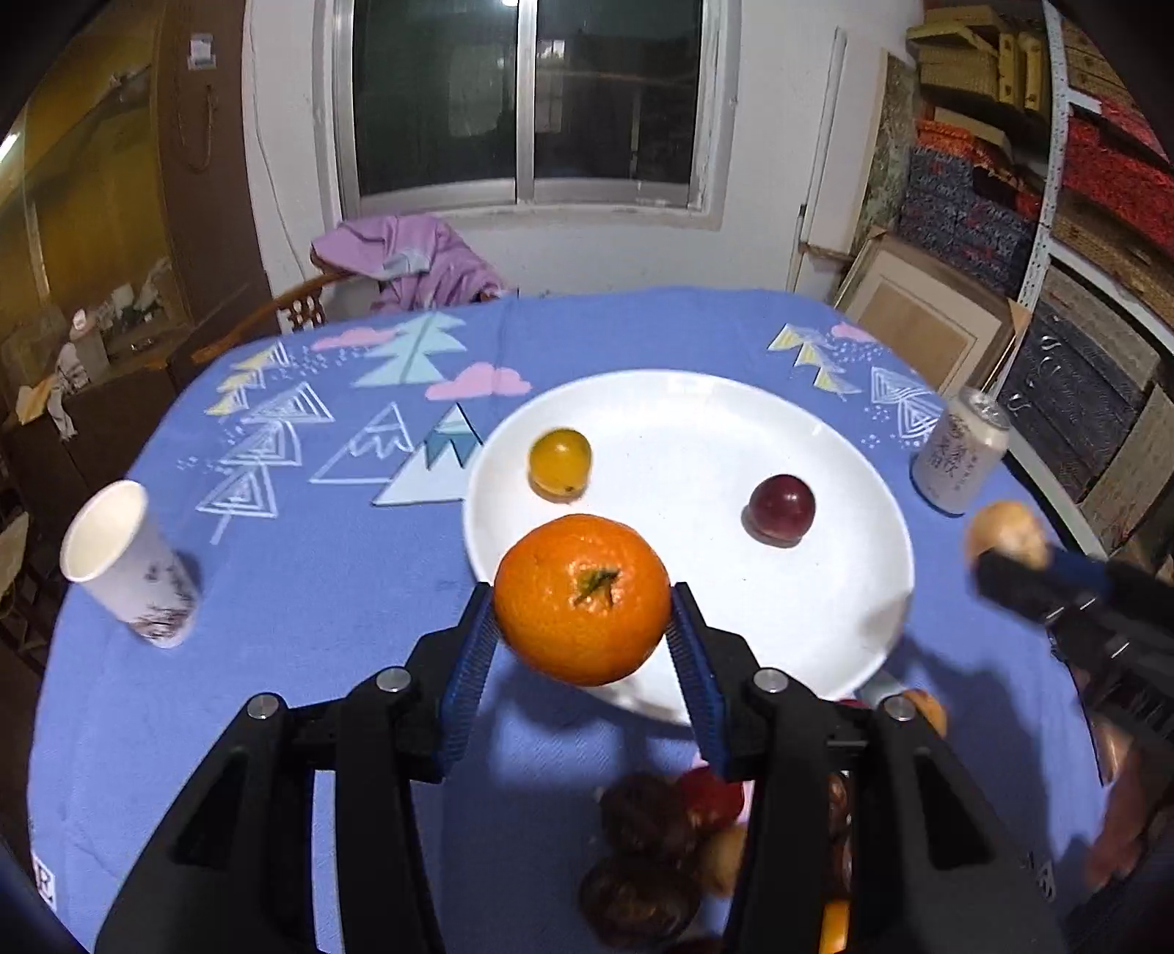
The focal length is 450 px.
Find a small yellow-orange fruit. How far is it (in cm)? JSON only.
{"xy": [560, 461], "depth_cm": 24.8}
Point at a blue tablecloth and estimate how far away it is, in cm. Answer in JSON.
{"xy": [308, 587], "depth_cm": 22.1}
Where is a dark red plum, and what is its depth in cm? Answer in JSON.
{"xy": [781, 507], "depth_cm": 23.0}
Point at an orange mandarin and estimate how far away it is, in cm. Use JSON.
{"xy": [582, 599], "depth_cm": 9.8}
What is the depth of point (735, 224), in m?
1.17
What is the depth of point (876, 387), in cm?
40.2
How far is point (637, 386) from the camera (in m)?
0.32
